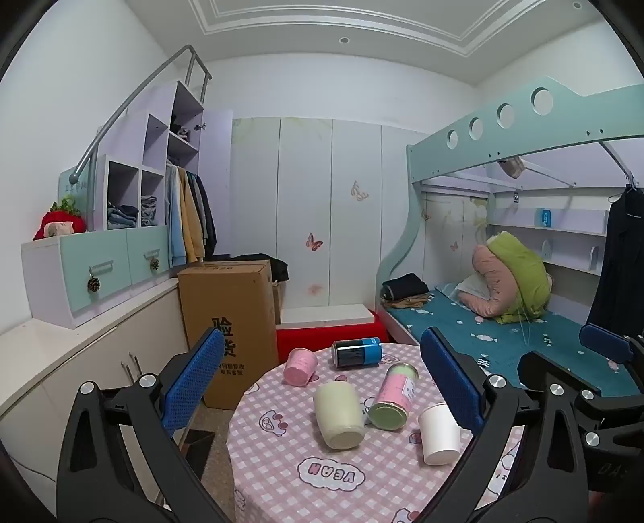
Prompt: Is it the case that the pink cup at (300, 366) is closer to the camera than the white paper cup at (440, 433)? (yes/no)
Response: no

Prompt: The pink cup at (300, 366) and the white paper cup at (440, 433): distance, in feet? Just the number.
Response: 1.0

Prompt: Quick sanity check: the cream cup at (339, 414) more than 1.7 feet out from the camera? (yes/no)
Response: no

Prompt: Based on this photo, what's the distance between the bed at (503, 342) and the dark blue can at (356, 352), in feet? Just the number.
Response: 3.4

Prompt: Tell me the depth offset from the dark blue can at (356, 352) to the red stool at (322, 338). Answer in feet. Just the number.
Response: 3.2

